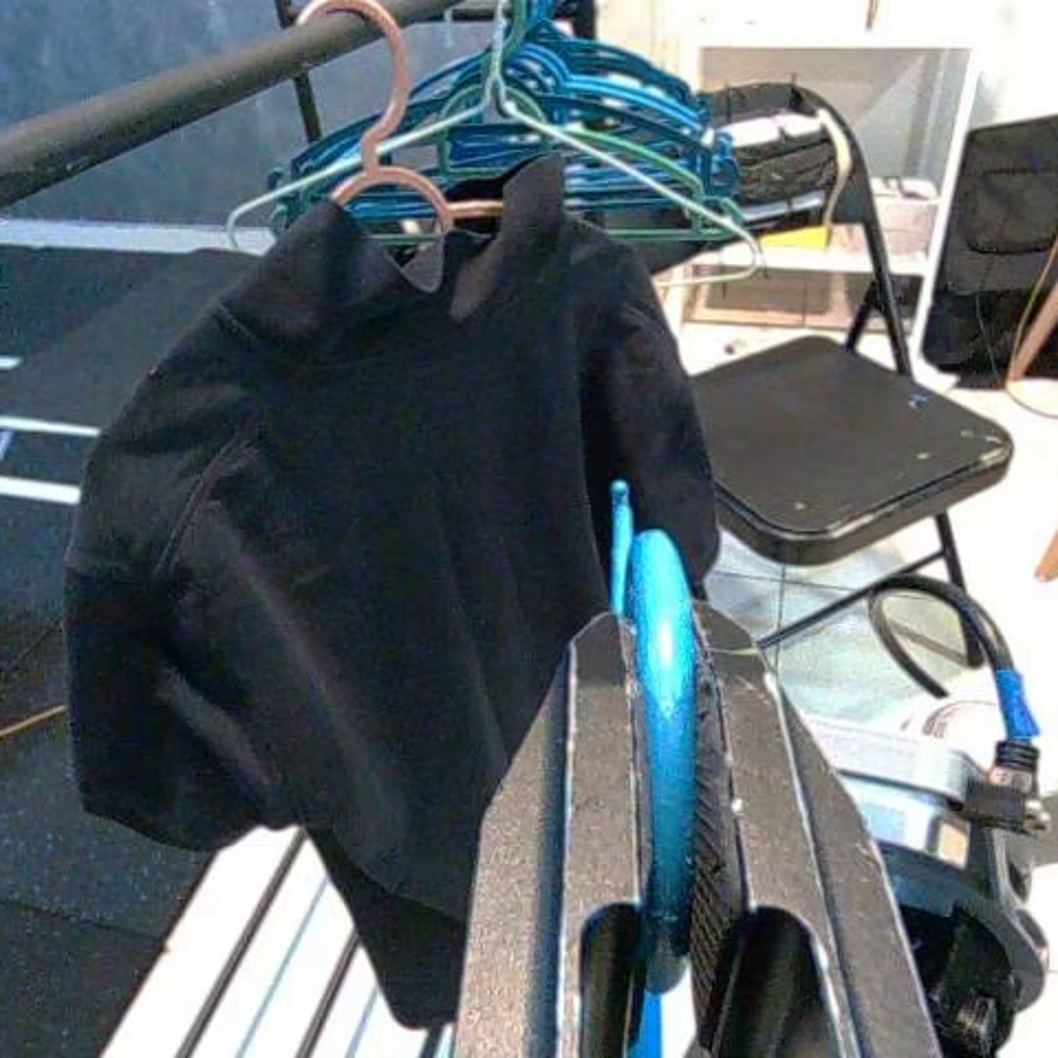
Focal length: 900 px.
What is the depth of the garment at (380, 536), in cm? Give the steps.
Physical size ~ 42.3 cm
Edges: (169, 840), (595, 229)
Size in pixels = sqrt((595 - 169)**2 + (840 - 229)**2) = 745 px
Depth = focal length * physical size / size in pixels = 900 * 42.3 / 745 = 51.1 cm
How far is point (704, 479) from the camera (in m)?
0.654
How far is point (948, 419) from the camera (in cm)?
102.0
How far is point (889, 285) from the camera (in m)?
1.090
